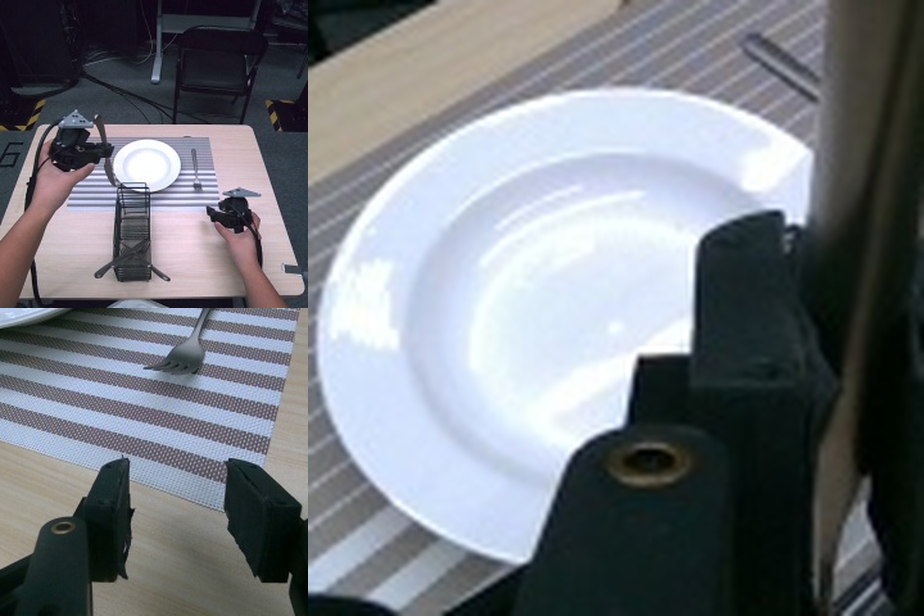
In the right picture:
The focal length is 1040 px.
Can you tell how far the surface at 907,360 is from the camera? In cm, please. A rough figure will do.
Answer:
9 centimetres
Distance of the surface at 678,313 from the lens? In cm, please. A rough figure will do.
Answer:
41 centimetres
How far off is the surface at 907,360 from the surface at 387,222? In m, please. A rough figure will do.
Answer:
0.35 metres
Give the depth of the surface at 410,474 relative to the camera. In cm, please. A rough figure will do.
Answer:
36 centimetres
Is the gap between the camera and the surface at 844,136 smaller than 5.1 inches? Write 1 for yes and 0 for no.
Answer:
1
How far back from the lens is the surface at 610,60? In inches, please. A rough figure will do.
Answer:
20 inches
